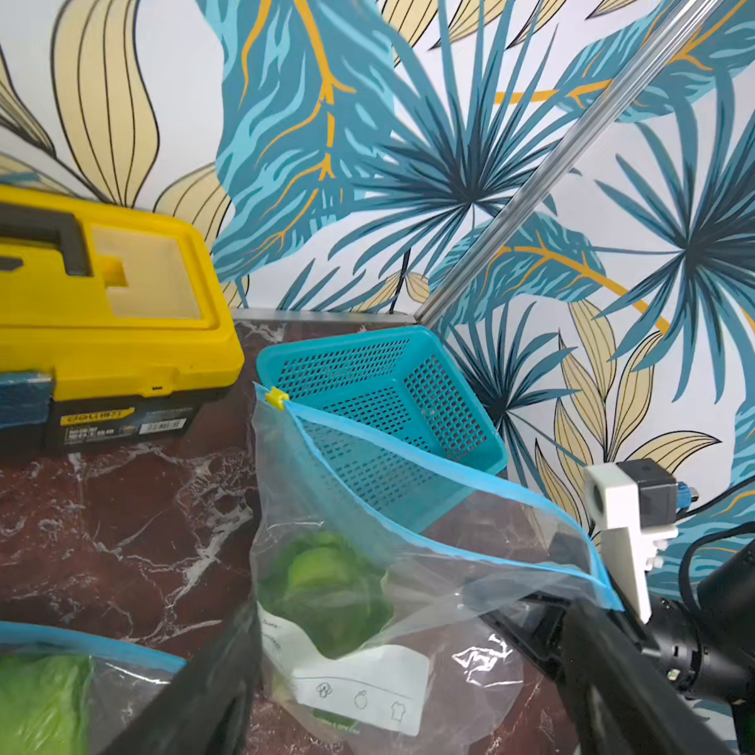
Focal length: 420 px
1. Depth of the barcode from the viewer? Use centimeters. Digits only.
45.1
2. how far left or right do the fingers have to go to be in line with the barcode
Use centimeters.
25.6 to the left
